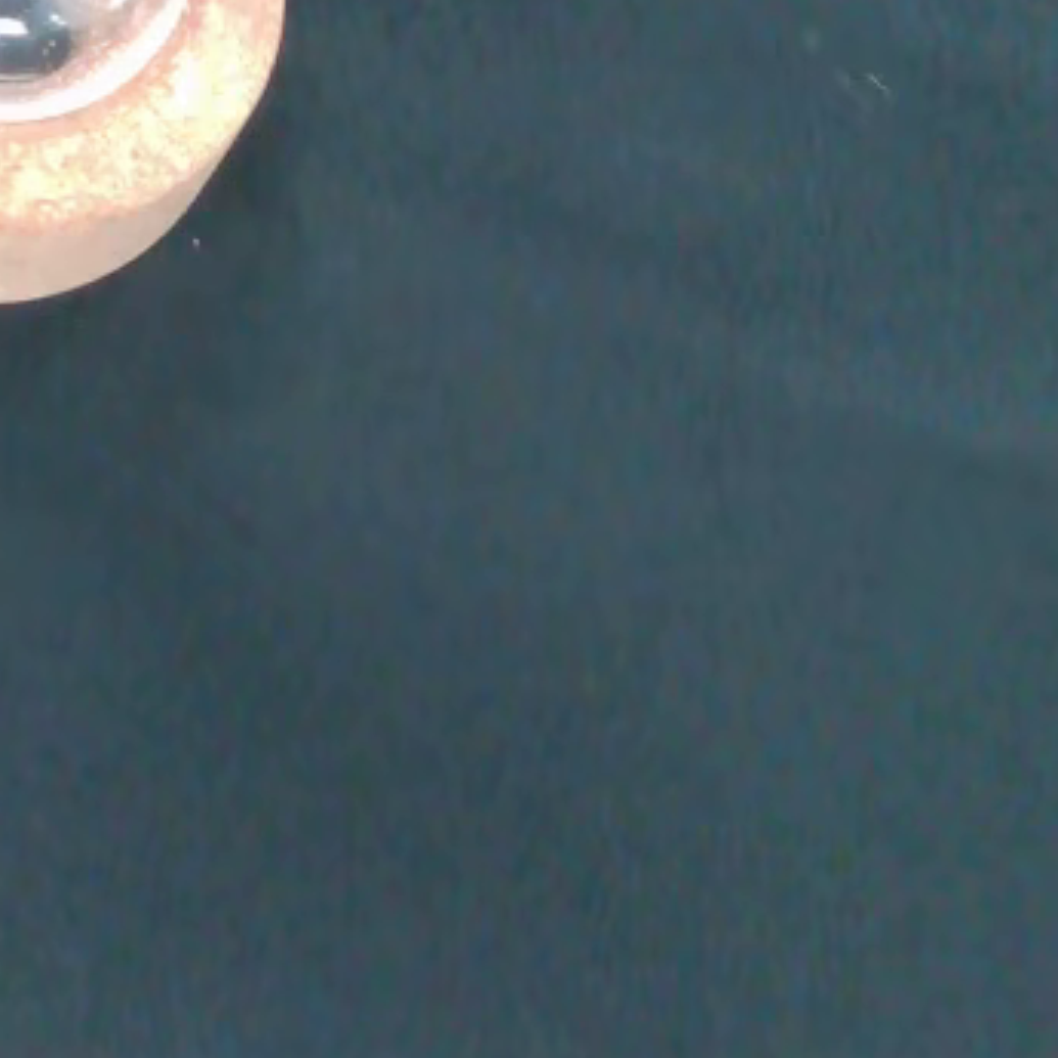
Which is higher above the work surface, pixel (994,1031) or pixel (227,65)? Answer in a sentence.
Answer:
Pixel (227,65) is higher.
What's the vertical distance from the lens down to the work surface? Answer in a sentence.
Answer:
The camera is at 24.1 cm.
